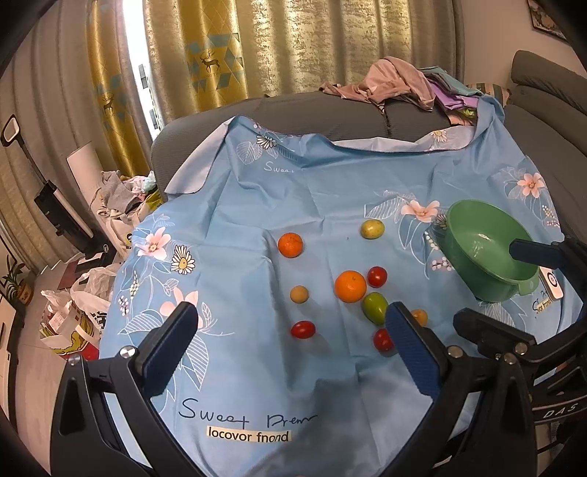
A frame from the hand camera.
closest to lens, the point at (306, 310) or the point at (466, 158):
The point at (306, 310).
the point at (336, 113) range from camera:
60.6 cm.
farther from camera (the point at (229, 269) vs the point at (244, 104)):
The point at (244, 104).
nearer of the point at (334, 398) and the point at (380, 251):
The point at (334, 398).
the point at (306, 310) to the point at (380, 251) straight line:
17.2 cm.
the point at (336, 113) / the point at (466, 158) distance:
47.5 cm.
